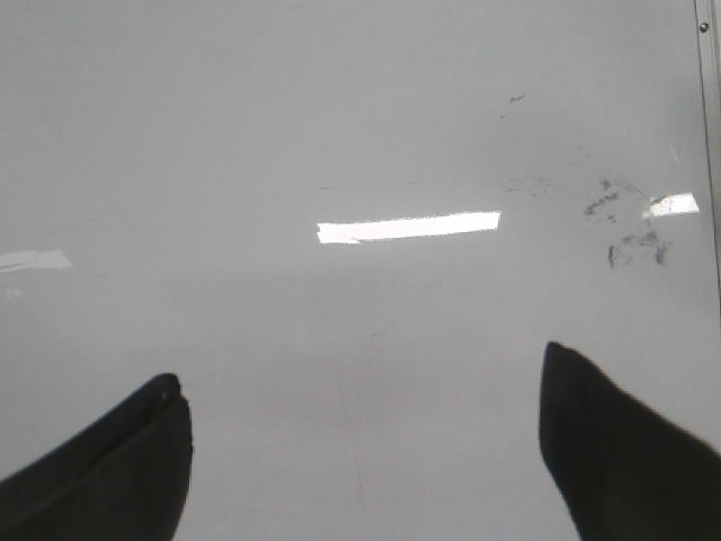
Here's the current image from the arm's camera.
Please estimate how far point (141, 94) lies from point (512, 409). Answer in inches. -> Around 12.6 in.
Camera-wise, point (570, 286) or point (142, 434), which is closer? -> Point (142, 434).
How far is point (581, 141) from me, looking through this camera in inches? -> Around 14.2 in.
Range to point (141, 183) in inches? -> Around 14.6 in.
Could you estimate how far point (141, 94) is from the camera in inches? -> Around 14.6 in.
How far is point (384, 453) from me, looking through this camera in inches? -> Around 14.4 in.
